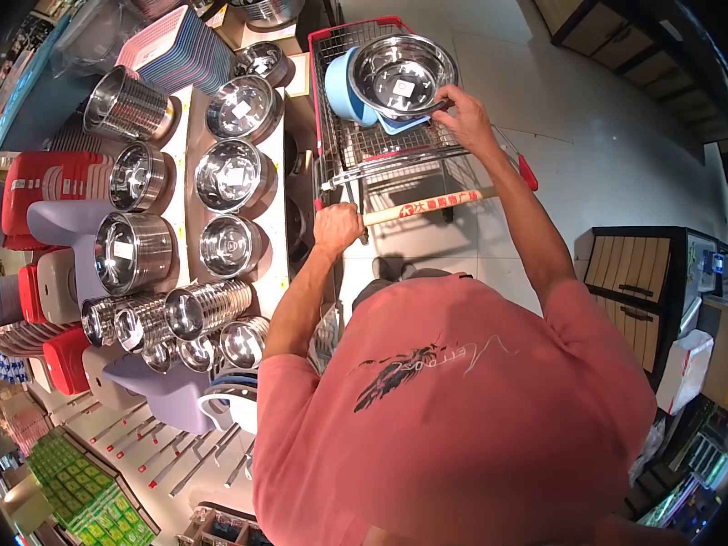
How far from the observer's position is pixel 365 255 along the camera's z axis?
4.886ft

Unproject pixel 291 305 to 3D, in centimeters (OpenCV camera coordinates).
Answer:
(-11.9, 5.3, 44.5)

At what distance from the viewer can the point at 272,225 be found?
715 millimetres

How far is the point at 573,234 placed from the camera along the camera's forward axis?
1.395 meters

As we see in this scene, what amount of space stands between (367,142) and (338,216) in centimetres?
70.3

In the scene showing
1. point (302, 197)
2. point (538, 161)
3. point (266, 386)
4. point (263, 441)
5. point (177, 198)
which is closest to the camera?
point (263, 441)

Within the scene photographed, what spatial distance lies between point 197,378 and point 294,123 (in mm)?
959

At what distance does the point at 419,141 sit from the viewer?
3.417ft

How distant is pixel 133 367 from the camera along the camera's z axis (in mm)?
623

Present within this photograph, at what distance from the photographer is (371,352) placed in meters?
0.358

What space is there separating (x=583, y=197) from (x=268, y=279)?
75.49 inches

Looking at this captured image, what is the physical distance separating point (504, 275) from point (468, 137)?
4.202ft

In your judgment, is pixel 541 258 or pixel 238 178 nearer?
pixel 541 258

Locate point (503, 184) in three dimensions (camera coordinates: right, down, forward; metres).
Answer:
(0.214, -0.135, 0.375)

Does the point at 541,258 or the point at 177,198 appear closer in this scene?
the point at 541,258

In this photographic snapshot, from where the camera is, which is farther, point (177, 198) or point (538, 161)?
point (538, 161)

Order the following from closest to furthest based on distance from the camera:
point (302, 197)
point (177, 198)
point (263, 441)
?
point (263, 441), point (177, 198), point (302, 197)

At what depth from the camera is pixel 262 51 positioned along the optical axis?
636 millimetres

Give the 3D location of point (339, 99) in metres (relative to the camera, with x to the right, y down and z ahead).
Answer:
(-0.078, -0.592, 0.813)

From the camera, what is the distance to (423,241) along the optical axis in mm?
1460

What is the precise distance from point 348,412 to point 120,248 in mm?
621

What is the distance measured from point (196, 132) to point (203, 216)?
0.247 metres

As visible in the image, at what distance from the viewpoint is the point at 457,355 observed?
29.4 cm
